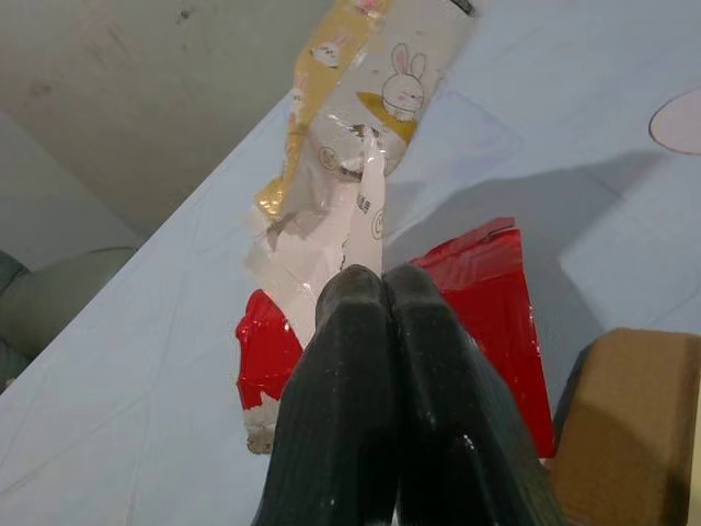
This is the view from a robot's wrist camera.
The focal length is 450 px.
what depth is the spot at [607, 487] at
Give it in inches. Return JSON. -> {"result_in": 3.9}
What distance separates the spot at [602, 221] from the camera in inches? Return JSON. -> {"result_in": 6.5}
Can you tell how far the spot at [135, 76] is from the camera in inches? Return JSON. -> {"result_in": 37.0}
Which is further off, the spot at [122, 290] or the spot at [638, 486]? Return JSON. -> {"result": "spot at [122, 290]"}
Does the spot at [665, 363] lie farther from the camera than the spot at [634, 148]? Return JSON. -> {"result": false}
